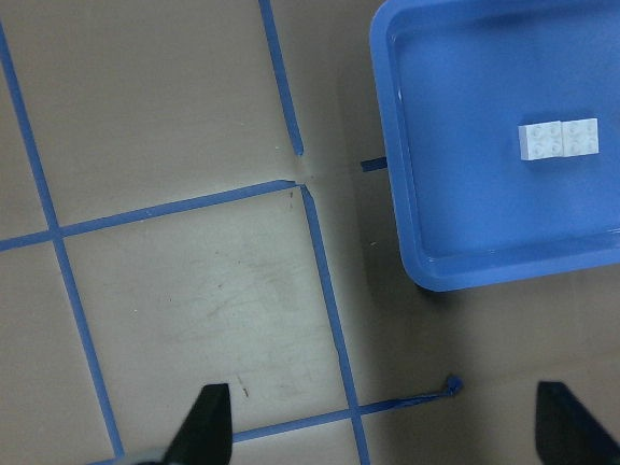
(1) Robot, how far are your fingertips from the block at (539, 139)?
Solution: The block at (539, 139) is 35.9 cm away.
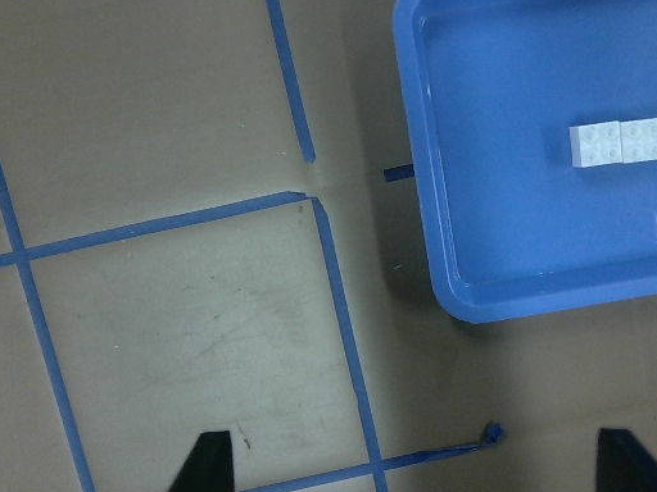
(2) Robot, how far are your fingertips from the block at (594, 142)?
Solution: The block at (594, 142) is 35.9 cm away.
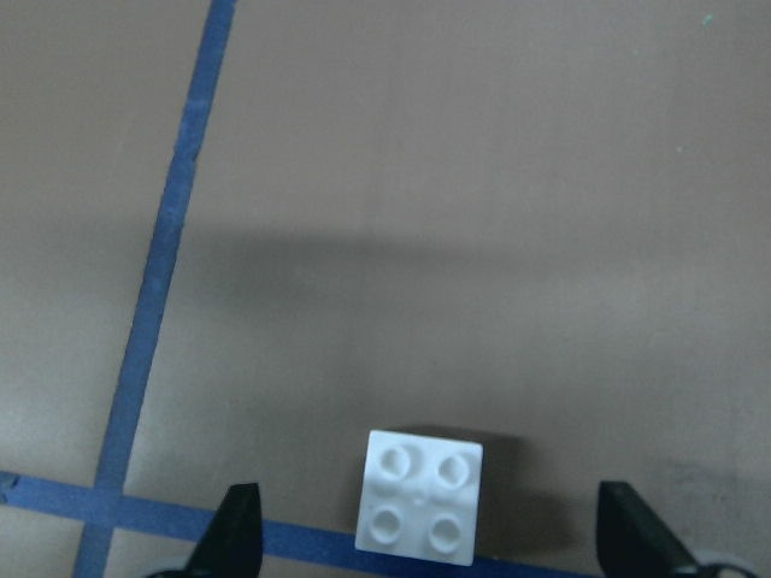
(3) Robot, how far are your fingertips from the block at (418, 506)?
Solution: The block at (418, 506) is 0.7 cm away.
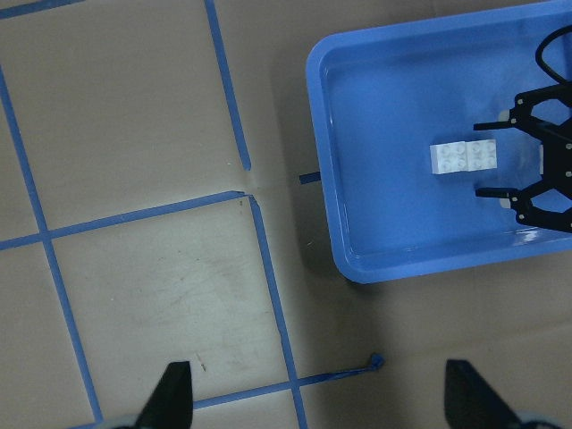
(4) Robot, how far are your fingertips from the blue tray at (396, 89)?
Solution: The blue tray at (396, 89) is 37.9 cm away.
